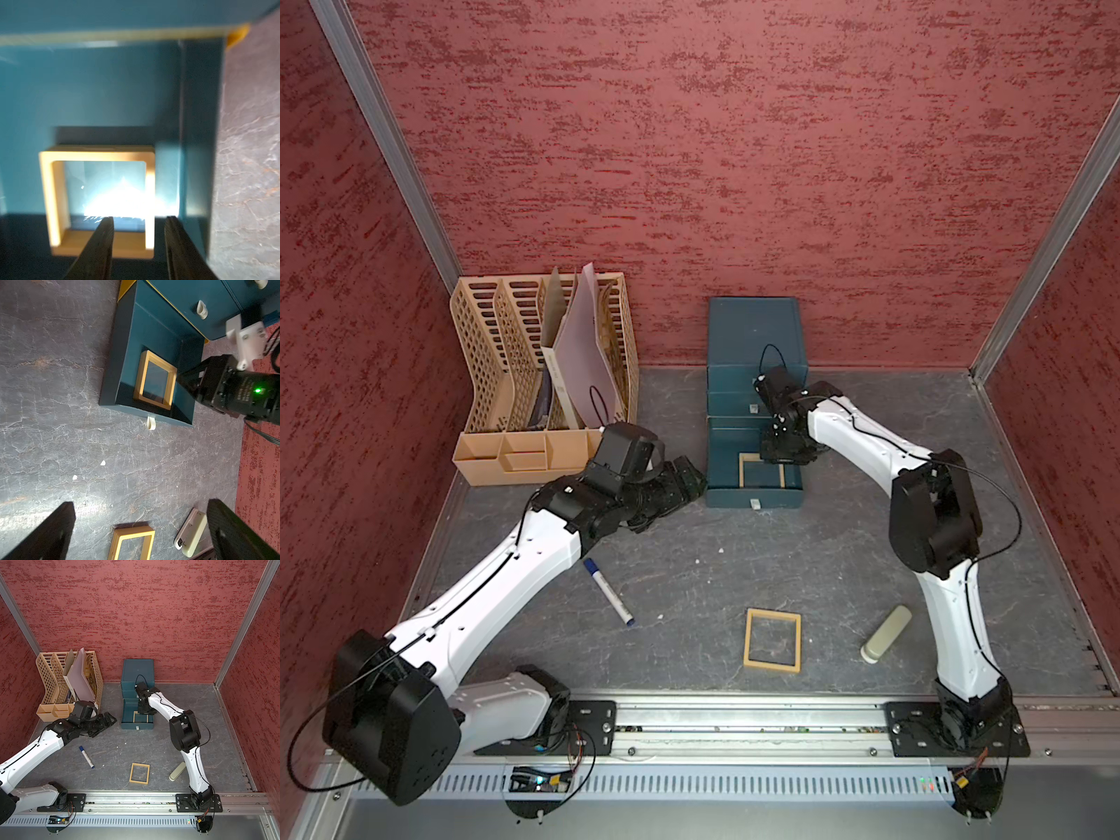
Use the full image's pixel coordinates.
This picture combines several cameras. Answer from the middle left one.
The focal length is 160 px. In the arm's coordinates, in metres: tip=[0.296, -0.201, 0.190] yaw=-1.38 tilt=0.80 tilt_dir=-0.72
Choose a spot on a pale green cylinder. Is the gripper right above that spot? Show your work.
Pale green cylinder: pixel (190, 537)
Going straight down, the gripper lands at: (65, 453)
Offset right in the image ≈ 0.272 m
Offset up in the image ≈ -0.226 m
Image right, in the arm's axes = (cos(yaw), sin(yaw)) = (cos(-1.38), sin(-1.38)) = (0.190, -0.982)
Image up, in the arm's axes = (-sin(yaw), cos(yaw)) = (0.982, 0.190)
Move = offset right * image right + offset up * image up = 0.272 * (0.190, -0.982) + (-0.226) * (0.982, 0.190) = (-0.170, -0.310) m
Goal = tip + move = (0.296, -0.201) + (-0.170, -0.310) = (0.126, -0.511) m
Distance to move = sqrt((-0.170)^2 + (-0.310)^2) = 0.354 m
Lined up (within 0.02 m)? 0.354 >= 0.02, so no
